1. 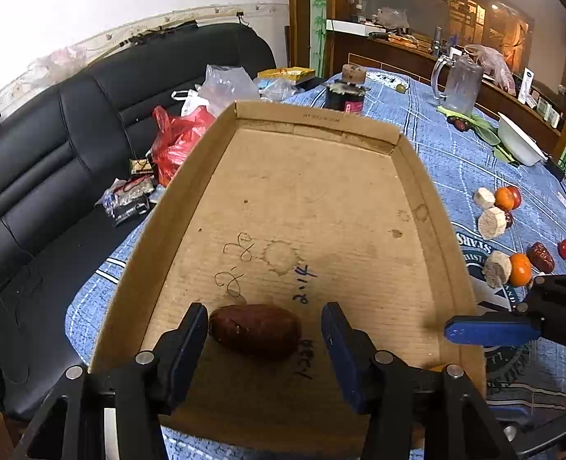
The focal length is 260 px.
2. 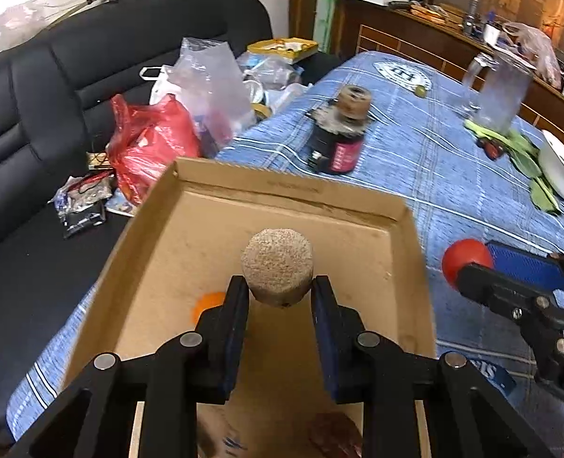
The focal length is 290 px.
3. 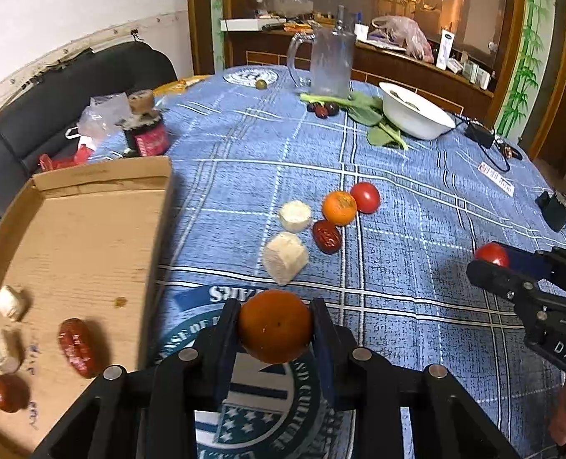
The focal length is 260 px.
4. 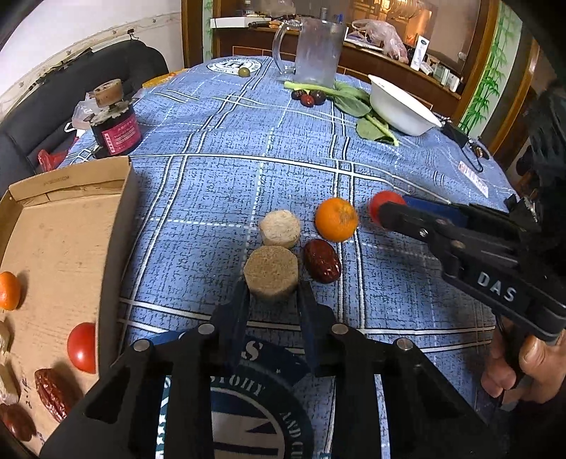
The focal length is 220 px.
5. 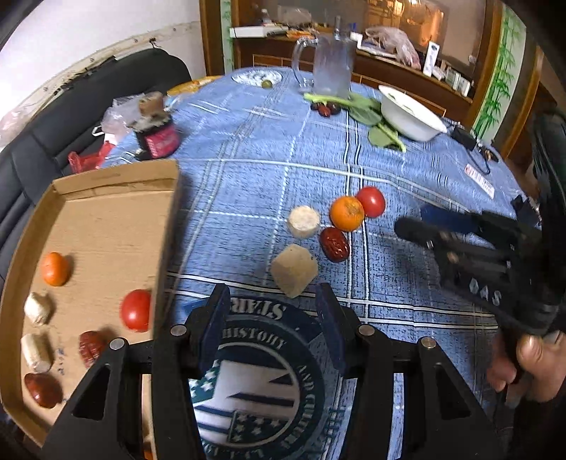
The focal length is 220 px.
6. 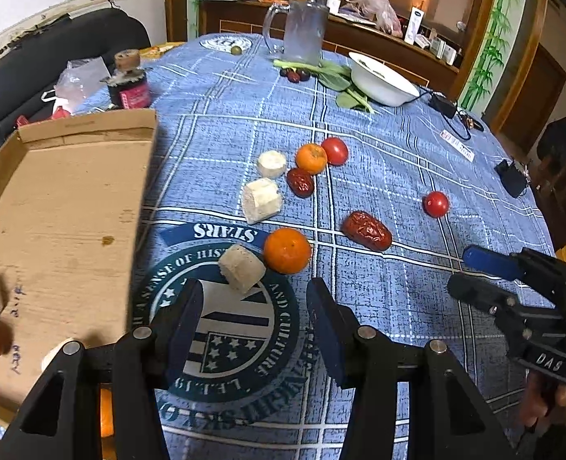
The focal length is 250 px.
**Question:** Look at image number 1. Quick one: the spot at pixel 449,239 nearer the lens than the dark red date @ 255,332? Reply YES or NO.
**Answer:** NO

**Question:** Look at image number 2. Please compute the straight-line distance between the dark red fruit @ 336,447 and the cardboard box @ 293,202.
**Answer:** approximately 18.8 centimeters

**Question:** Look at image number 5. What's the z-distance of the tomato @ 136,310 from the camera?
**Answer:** approximately 12.2 centimeters

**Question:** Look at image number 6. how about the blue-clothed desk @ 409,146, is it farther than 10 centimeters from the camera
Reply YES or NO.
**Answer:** YES

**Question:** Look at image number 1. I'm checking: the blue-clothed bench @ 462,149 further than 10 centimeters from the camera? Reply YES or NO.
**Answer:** YES

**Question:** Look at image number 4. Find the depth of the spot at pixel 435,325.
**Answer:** approximately 12.7 centimeters

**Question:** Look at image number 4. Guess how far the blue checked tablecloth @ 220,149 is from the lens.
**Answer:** approximately 21.1 centimeters

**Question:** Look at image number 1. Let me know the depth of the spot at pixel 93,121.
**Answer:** approximately 65.0 centimeters

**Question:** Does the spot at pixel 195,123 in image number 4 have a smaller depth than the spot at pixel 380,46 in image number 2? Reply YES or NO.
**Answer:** YES

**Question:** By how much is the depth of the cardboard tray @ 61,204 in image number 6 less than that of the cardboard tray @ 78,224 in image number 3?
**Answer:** 3.8 centimeters

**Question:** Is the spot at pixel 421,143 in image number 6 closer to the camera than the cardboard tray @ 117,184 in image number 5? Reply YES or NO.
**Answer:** NO

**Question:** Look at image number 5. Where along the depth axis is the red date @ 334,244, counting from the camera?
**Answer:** approximately 17.2 centimeters

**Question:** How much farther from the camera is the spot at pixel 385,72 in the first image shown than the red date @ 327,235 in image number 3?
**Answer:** 38.0 centimeters

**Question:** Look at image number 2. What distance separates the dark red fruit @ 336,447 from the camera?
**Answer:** approximately 12.3 centimeters

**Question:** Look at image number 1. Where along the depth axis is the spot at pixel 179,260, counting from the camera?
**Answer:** approximately 16.2 centimeters

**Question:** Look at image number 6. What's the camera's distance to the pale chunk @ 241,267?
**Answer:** approximately 15.8 centimeters

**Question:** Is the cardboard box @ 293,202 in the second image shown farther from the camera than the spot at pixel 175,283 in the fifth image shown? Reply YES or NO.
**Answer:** YES

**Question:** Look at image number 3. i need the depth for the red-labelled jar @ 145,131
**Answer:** approximately 26.9 centimeters

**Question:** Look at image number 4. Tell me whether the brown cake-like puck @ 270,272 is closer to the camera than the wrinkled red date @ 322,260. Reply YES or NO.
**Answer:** YES

